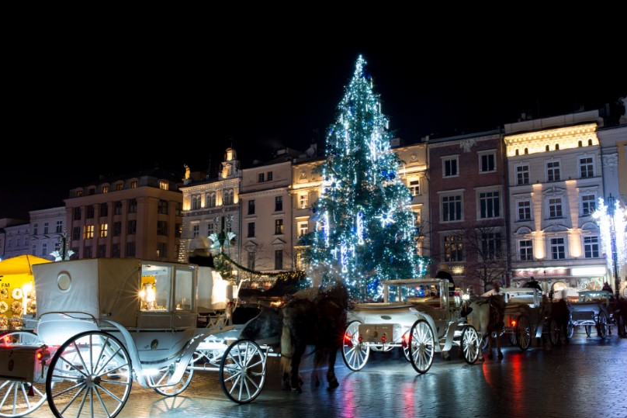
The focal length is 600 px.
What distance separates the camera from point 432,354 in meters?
13.8

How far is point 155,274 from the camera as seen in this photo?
9.65 meters

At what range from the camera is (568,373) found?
41.7ft

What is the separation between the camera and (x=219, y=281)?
12.0 meters

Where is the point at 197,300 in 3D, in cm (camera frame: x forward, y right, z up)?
(1070, -204, -161)

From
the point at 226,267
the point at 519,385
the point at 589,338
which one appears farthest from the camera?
the point at 589,338

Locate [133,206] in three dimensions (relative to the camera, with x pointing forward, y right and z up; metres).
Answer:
(68.15, -20.10, 0.25)

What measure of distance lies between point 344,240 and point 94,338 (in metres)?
21.8

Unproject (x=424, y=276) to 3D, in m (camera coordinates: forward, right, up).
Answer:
(36.99, 6.81, -4.16)

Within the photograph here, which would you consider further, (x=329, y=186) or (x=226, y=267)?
(x=329, y=186)

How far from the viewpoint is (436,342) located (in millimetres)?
13908

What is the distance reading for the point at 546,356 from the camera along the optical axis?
1687 cm

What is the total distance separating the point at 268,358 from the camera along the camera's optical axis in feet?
62.2

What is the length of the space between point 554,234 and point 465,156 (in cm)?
930

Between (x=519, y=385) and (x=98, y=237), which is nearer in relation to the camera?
(x=519, y=385)

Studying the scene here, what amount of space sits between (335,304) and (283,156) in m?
47.4

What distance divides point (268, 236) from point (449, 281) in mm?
41450

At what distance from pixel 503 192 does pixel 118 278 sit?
40617mm

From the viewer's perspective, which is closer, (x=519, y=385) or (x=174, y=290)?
(x=174, y=290)

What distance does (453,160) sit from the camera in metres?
48.1

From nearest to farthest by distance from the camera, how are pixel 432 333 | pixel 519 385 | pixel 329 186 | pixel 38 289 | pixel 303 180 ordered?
pixel 38 289 < pixel 519 385 < pixel 432 333 < pixel 329 186 < pixel 303 180

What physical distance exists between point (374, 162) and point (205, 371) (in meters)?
17.8

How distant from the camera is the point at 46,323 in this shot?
8779mm
